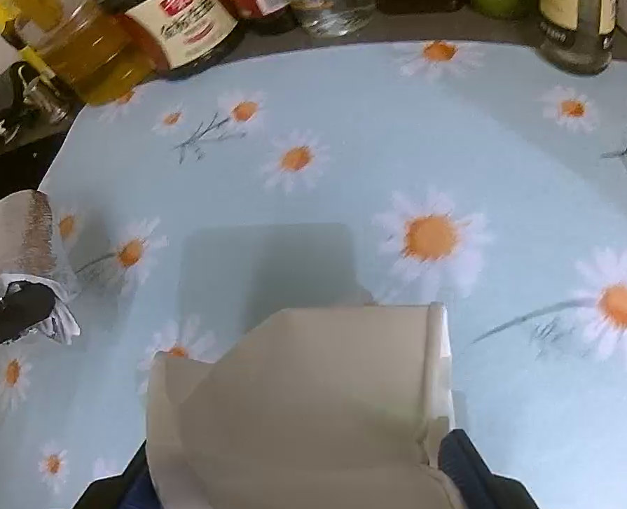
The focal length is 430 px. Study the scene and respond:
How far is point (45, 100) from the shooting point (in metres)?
0.423

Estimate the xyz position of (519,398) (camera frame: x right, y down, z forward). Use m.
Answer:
(0.093, 0.061, 0.169)

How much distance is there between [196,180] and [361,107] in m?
0.125

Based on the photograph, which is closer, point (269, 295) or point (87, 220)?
point (269, 295)

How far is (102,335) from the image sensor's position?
0.878 ft

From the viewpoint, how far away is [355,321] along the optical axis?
112mm

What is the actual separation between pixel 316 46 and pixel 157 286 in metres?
0.225

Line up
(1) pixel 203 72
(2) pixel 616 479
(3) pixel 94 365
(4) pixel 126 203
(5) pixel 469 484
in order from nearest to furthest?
(5) pixel 469 484, (2) pixel 616 479, (3) pixel 94 365, (4) pixel 126 203, (1) pixel 203 72

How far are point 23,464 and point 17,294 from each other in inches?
7.30

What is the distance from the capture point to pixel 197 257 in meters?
0.265

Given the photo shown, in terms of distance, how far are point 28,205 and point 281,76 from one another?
0.683 feet

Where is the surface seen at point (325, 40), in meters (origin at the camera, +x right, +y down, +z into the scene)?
(0.011, -0.179, 0.326)

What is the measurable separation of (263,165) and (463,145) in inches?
5.02

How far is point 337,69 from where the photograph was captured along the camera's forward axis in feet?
0.993

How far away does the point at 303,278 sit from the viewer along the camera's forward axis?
23.3 cm

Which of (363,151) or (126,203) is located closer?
(363,151)

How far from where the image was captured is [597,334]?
0.168m

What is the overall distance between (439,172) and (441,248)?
0.048 metres

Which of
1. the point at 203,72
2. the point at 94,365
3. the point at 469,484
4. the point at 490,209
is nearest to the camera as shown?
the point at 469,484

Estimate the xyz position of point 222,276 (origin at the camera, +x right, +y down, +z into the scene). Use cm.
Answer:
(-5.4, 1.2, 25.2)

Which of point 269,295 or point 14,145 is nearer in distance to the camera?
point 269,295

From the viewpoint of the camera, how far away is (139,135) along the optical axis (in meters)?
0.354

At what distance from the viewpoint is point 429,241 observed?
0.715 ft
